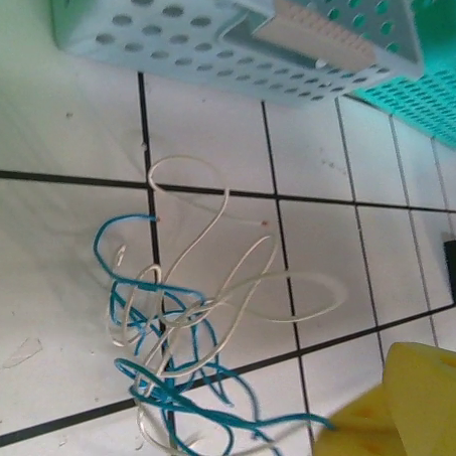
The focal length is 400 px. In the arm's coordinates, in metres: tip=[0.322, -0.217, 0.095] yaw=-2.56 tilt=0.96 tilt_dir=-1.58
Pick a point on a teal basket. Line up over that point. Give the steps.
Teal basket: pixel (454, 104)
Going straight down, the gripper lands at: (51, 349)
Error right in the picture ≈ 0.311 m
Error up in the picture ≈ 0.196 m
Picture right, in the arm's axes = (cos(yaw), sin(yaw)) = (cos(-2.56), sin(-2.56)) = (-0.836, -0.549)
Picture up, in the arm's axes = (-sin(yaw), cos(yaw)) = (0.549, -0.836)
Move = error right · picture right + error up · picture up = 0.311 · (-0.836, -0.549) + 0.196 · (0.549, -0.836) = (-0.152, -0.335) m
Goal = tip + move = (0.322, -0.217) + (-0.152, -0.335) = (0.170, -0.552) m
Length of the move = √((-0.152)² + (-0.335)²) = 0.368 m
Lined up before the move (within 0.02 m)? 0.368 ≥ 0.02, so no
